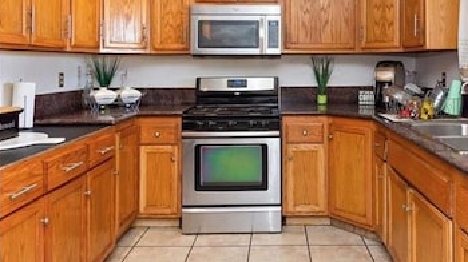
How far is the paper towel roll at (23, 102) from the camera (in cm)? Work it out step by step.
Edge pixels: (25, 81), (22, 128)
Actual span ≈ 27.7 cm
Apparent span = √((25 − 22)² + (128 − 81)²) = 47 px
Focal length ≈ 410 px
Depth = focal length × actual span ÷ apparent span = 410 × 27.7 ÷ 47 = 241.6 cm
